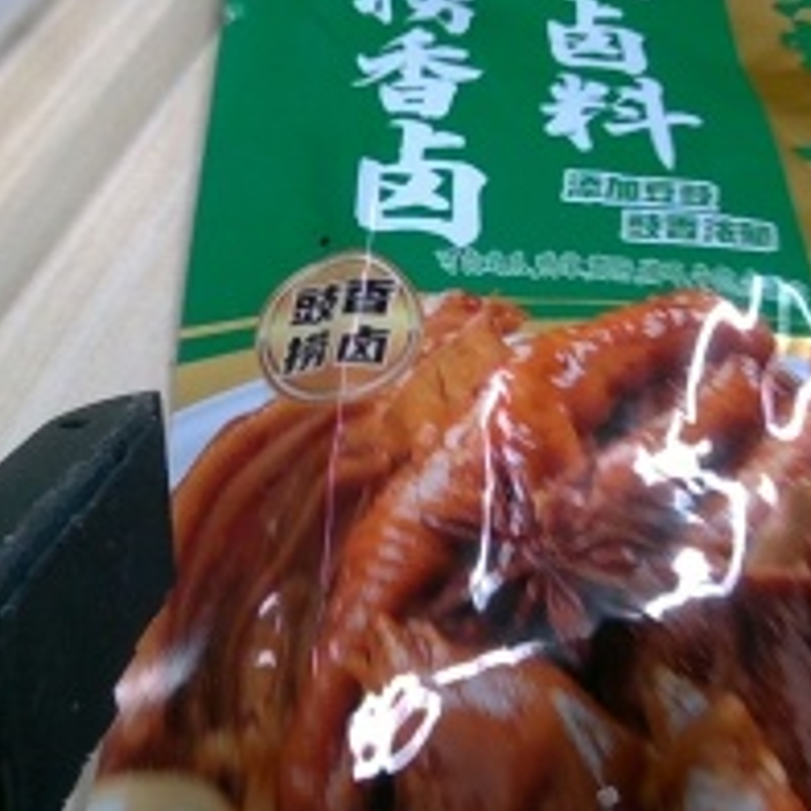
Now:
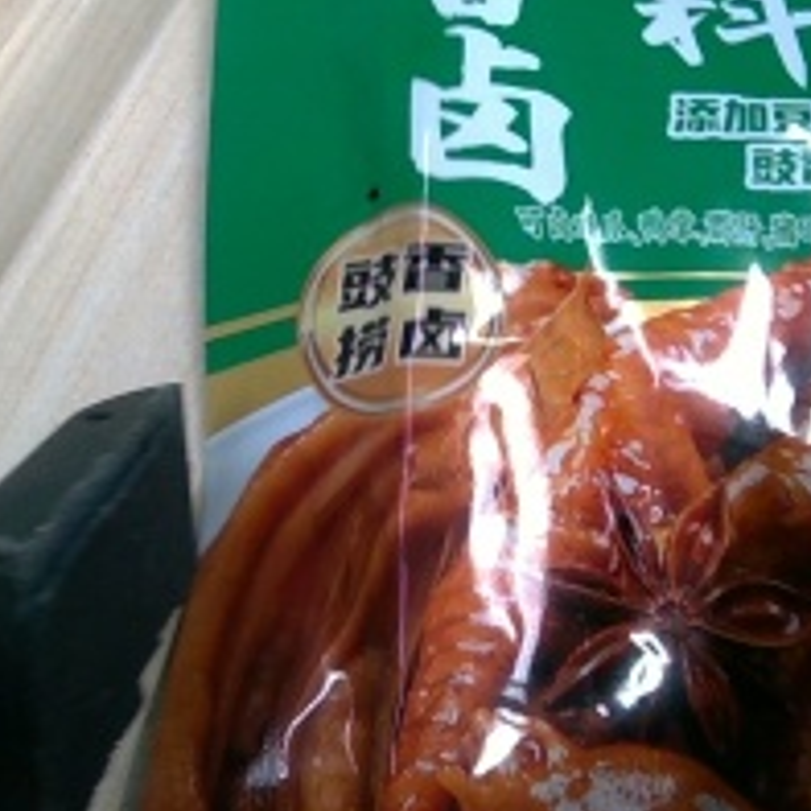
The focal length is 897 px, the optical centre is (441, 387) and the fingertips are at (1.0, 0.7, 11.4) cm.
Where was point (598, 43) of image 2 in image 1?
[510, 131]
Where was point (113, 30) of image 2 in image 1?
[128, 99]
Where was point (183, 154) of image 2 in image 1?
[178, 198]
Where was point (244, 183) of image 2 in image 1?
[228, 220]
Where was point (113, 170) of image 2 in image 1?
[122, 206]
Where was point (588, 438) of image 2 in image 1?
[483, 422]
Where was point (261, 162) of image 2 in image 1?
[242, 205]
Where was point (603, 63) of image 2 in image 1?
[513, 146]
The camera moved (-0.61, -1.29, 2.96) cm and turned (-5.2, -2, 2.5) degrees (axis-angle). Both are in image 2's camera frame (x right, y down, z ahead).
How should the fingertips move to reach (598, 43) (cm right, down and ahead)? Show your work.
Same point in image 1: (510, 131)
Lens distortion: small
Corrected for the turn = (510, 131) rotated by (5.2, 2, -2.5) degrees = (531, 36)
Parallax in x = 531 - 598 = -67 px
Pixels from centre = 531 - 441 = 90 px
Depth = (focal length * move right - pixels from centre * move ahead) / parallax = (897 * (-0.61) - 90 * 2.96) / (-67) = (-547.17 - 266.4) / (-67) = -813.57 / (-67) = 12.1 cm
Right of the camera = (x - centre x) * depth / focal length = (598 - 441) * 12.1 / 897 = 2.1 cm
Down from the camera = (y - centre y) * depth / focal length = (43 - 387) * 12.1 / 897 = -4.6 cm
Offset = (right, down, depth) - fingertips = (2.1, -4.6, 12.1) - (1.0, 0.7, 11.4) = (1.1, -5.3, 0.7) cm
Would closing now pinch that exact spot? no
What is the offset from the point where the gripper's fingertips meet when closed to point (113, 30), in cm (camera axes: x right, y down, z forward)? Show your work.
Same point in image 1: (128, 99)
Lens distortion: small
Corrected for the turn = (128, 99) rotated by (5.2, 2, -2.5) degrees = (139, 24)
Parallax in x = 139 - 113 = 26 px
Pixels from centre = 139 - 441 = -302 px
Depth = (focal length * move right - pixels from centre * move ahead) / parallax = (897 * (-0.61) - (-302) * 2.96) / 26 = (-547.17 - (-893.92)) / 26 = 346.75 / 26 = 13.3 cm
Right of the camera = (x - centre x) * depth / focal length = (113 - 441) * 13.3 / 897 = -4.9 cm
Down from the camera = (y - centre y) * depth / focal length = (30 - 387) * 13.3 / 897 = -5.3 cm
Offset = (right, down, depth) - fingertips = (-4.9, -5.3, 13.3) - (1.0, 0.7, 11.4) = (-5.9, -6.0, 1.9) cm
Would closing now pinch that exact spot? no
